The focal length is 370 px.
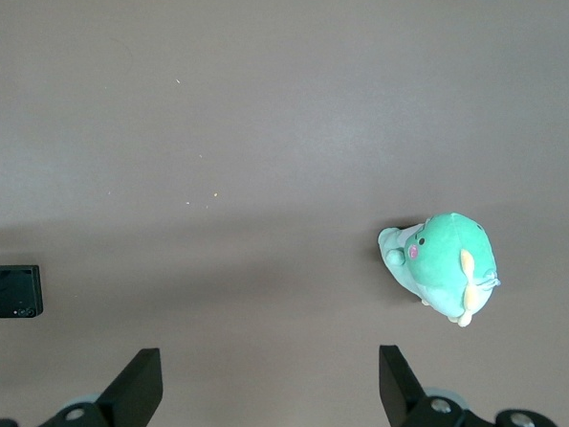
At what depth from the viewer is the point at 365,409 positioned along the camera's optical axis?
1.973ft

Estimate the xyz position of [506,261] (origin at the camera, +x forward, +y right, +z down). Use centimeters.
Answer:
(56.2, 34.6, 7.5)

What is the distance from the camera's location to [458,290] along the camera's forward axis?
39.1cm

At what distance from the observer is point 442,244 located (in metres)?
0.396

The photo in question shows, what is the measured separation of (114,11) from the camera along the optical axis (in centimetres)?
55.1

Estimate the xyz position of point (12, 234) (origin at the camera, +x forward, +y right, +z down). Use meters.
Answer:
(0.598, -0.434, 0.033)

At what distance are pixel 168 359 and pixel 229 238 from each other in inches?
8.97

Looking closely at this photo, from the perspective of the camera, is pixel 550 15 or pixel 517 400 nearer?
pixel 550 15

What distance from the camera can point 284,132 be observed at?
21.99 inches

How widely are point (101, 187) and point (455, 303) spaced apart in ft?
1.726

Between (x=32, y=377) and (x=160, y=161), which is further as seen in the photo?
(x=32, y=377)

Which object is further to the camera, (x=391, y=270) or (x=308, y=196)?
(x=308, y=196)

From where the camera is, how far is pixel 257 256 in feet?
1.910

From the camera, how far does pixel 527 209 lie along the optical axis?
1.810 ft

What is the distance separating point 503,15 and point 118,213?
64.6 cm

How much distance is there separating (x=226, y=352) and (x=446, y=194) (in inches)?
16.89

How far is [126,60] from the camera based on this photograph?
21.97 inches

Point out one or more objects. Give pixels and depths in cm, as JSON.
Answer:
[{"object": "green plush dinosaur", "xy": [445, 265], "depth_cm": 39.2}]
